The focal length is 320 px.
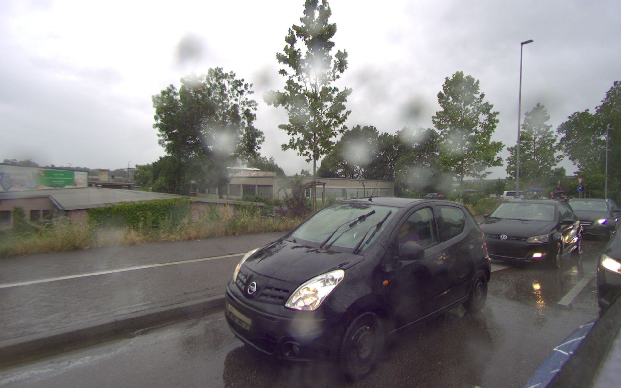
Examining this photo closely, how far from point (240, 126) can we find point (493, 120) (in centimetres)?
2834

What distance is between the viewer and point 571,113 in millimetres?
47200

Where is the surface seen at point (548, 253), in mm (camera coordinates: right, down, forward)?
(4927, 1236, 6548)

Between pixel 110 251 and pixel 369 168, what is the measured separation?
76049 millimetres

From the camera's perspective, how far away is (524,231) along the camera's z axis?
6.71 m

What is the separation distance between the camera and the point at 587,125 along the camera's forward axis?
4580cm

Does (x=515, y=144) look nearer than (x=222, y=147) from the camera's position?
Yes

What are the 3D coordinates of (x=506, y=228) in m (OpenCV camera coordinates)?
(4.27, 0.78, 6.83)

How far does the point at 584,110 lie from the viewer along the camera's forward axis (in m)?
47.2

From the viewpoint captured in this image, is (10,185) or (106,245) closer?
(106,245)

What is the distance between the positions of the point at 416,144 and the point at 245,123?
44.4 m

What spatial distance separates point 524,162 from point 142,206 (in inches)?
1173

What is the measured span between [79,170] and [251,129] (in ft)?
94.1

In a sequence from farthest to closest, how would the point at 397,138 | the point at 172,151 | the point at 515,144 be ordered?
the point at 397,138, the point at 172,151, the point at 515,144

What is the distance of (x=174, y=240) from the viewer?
7837 mm

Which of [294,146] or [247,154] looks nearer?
[294,146]

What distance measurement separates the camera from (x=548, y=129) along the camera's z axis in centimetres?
2716

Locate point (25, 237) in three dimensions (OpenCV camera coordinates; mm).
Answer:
(-5557, 895, 6357)

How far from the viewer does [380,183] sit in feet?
207

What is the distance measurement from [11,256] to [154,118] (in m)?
27.3

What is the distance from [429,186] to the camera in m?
63.8

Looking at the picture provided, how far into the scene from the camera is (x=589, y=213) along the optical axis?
11.5 meters

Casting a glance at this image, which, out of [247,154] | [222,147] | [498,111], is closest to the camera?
[498,111]
